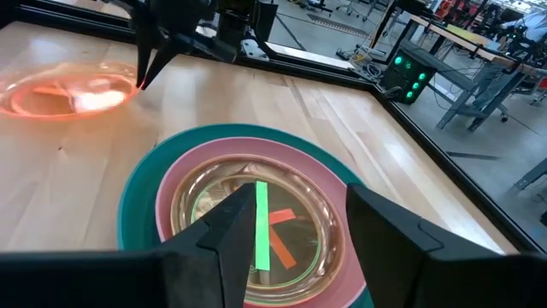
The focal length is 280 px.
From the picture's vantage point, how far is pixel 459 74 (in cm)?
313.8

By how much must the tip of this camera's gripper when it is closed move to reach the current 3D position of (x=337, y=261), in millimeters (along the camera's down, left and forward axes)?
(69, -42, 120)

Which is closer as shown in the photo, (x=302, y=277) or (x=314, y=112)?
(x=302, y=277)

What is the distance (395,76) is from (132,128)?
3775mm

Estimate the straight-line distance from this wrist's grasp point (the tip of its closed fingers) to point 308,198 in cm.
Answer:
18.9

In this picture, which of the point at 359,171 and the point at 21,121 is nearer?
the point at 21,121

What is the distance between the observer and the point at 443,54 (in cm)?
373.1

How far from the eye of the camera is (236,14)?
518 millimetres

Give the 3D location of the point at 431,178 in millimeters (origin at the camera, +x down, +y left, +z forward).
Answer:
(38, -260, 458)

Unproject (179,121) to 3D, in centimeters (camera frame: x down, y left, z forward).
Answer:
(-4.6, 12.6, 36.8)

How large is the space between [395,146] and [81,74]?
511 millimetres

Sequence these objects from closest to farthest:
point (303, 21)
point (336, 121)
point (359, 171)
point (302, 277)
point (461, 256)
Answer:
point (461, 256) → point (302, 277) → point (359, 171) → point (336, 121) → point (303, 21)

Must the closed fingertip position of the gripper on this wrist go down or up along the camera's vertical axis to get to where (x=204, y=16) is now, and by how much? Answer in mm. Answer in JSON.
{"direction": "up", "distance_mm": 171}

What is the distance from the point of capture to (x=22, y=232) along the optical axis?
0.21 metres

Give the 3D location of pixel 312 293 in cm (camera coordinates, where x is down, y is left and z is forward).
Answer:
(10.0, -2.8, 20.1)

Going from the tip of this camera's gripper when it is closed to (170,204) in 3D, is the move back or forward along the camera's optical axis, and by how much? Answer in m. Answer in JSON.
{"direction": "forward", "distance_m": 0.115}

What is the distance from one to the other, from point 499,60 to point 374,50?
174.3 centimetres

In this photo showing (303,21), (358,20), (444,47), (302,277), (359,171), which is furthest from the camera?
(358,20)

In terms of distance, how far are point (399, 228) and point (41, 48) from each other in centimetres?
52.5

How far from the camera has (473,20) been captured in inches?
127.34

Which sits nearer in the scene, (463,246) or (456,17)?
(463,246)

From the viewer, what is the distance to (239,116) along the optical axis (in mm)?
421

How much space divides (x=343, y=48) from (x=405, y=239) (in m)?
4.30

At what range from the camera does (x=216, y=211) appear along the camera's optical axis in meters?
0.08

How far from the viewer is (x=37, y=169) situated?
0.25m

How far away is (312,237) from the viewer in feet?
0.84

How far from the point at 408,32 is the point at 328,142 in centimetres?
405.5
